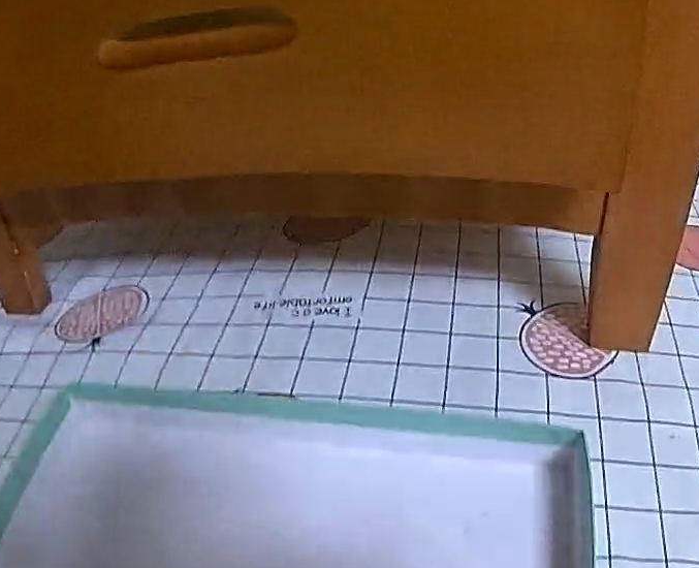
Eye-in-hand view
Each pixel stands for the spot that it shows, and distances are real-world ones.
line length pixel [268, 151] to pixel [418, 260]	17.2 centimetres
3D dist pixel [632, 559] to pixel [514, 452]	7.9 centimetres
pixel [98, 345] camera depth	41.0 centimetres
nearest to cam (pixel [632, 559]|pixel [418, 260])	pixel [632, 559]
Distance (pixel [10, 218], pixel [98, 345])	11.2 centimetres
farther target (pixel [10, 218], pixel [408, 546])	pixel [10, 218]
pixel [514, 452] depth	29.9 centimetres
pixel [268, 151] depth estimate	30.9 centimetres
